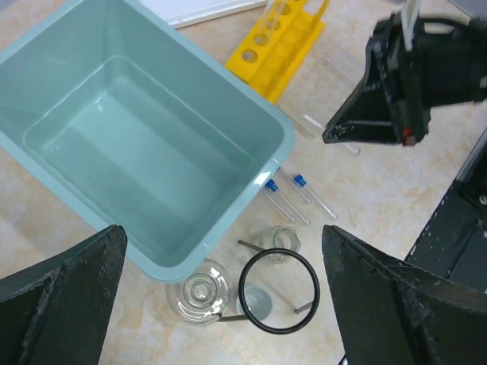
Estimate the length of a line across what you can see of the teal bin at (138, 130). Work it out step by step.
Physical size ≈ 28.6 cm
Edge pixels: (28, 32), (238, 214)
Size in the image = √((238 - 28)² + (214 - 32)²) = 278 px
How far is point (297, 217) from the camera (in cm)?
48.9
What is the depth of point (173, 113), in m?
0.497
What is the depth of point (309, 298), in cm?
46.0
